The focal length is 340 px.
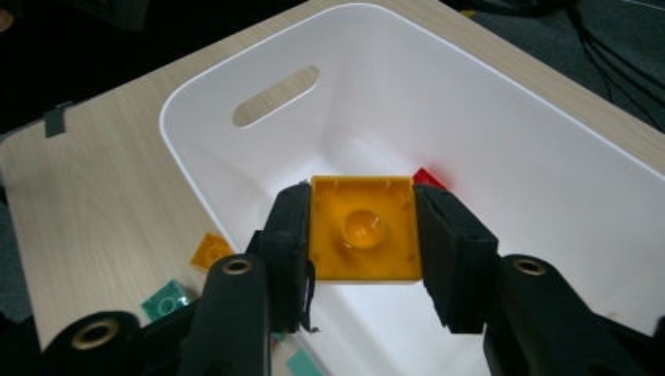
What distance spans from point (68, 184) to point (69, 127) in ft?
0.28

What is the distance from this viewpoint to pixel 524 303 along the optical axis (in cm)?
5.4

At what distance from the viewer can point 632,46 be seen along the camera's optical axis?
4.442 feet

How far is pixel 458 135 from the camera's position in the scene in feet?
0.86

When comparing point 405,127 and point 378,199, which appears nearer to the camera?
point 378,199

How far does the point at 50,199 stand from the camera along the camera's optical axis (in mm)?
353

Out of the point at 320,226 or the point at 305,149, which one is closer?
the point at 320,226

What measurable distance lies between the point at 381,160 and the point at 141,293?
0.836 ft

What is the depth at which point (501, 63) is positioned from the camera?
16.80 inches

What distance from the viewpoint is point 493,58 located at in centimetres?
43.2

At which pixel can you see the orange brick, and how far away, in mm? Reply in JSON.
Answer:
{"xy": [361, 229], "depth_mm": 89}

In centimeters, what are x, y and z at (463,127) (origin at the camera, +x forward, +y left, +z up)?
(25.5, -9.8, 4.5)

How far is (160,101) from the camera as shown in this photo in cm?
42.2

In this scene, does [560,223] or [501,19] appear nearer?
[560,223]

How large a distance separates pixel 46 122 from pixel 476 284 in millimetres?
516

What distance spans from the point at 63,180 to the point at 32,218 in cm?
4.7

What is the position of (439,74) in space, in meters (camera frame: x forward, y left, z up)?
(0.243, -0.077, 0.081)

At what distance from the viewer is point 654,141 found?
1.171 feet

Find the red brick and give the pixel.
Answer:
(430, 179)
